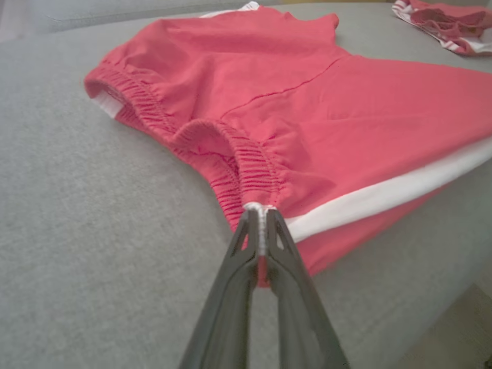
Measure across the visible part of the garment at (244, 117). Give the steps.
Real size ≈ 25.5 cm
Edge pixels: (95, 67), (443, 184)
Apparent size = √((443 − 95)² + (184 − 67)²) = 367 px
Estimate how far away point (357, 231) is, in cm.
14.5
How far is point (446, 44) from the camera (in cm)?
36.5
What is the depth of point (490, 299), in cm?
50.1
